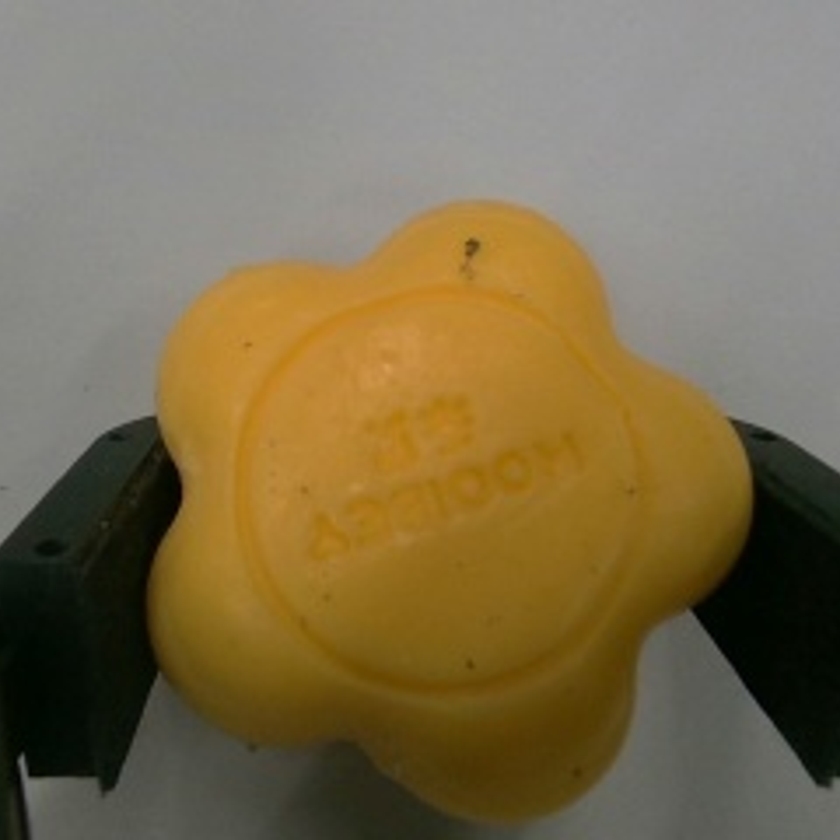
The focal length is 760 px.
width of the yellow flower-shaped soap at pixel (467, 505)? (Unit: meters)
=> Around 0.05 meters across.
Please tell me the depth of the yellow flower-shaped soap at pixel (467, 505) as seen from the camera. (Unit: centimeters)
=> About 7 centimeters from the camera.
